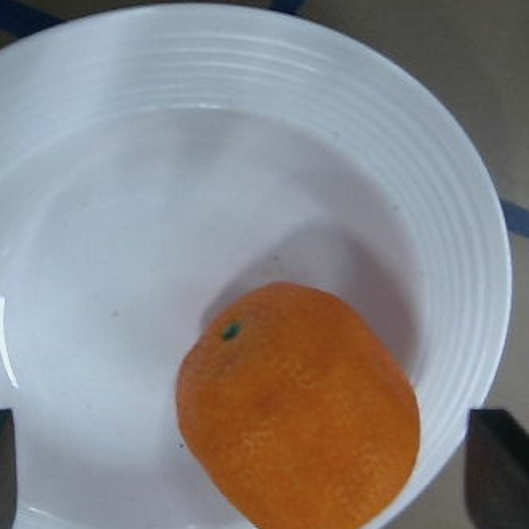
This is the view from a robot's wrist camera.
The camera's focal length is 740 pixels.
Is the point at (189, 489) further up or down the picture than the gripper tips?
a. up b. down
b
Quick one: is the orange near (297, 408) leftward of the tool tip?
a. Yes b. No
b
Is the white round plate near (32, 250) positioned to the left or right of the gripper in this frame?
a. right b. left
b
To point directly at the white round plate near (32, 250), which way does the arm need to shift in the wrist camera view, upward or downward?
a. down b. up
b
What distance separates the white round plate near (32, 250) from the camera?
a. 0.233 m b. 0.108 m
a
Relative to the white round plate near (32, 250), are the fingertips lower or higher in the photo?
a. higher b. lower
b
